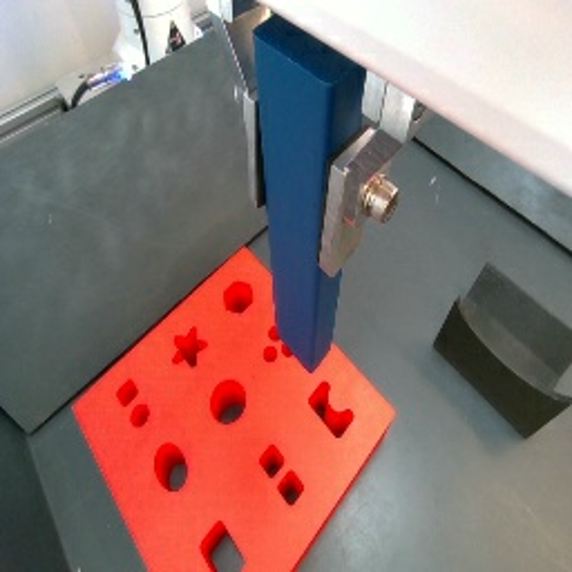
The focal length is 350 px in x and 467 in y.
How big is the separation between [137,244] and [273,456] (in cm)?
24.7

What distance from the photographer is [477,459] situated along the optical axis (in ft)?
1.198

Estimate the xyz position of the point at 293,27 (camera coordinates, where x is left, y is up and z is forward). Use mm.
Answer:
(-5, 62, 110)

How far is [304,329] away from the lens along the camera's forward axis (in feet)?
0.631

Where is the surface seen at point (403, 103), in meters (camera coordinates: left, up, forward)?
(-0.036, 0.040, 0.100)

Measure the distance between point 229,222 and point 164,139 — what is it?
113 mm

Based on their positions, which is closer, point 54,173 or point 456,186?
point 54,173

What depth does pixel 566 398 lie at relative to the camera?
31.9cm

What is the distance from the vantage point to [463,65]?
67mm

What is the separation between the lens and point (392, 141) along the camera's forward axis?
116 millimetres

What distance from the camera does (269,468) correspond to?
348 millimetres

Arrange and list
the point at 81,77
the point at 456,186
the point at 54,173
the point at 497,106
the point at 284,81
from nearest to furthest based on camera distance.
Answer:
the point at 497,106 < the point at 284,81 < the point at 54,173 < the point at 456,186 < the point at 81,77

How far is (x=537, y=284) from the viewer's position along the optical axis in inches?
18.16

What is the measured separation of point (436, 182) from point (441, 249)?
0.108 metres

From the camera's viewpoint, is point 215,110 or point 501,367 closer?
point 501,367

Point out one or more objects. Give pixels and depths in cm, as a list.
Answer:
- red block (338,459): 32.0 cm

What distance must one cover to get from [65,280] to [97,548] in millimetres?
212

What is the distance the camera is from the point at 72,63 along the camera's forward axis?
70.8 centimetres
